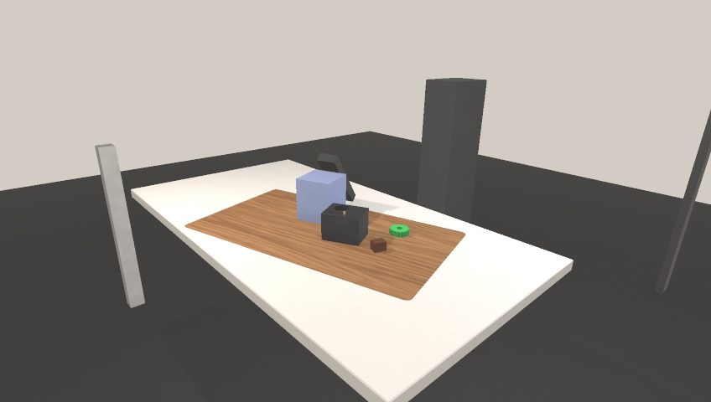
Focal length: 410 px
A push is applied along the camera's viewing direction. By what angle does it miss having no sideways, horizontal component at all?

70°.

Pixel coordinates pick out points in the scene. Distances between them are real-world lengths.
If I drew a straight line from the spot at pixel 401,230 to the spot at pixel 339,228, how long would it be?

16.3 cm.

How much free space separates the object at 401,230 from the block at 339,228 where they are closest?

5.5 cm.

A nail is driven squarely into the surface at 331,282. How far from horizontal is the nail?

90°.

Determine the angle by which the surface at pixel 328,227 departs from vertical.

0°.

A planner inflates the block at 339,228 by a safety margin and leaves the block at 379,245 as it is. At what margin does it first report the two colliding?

3.0 cm.

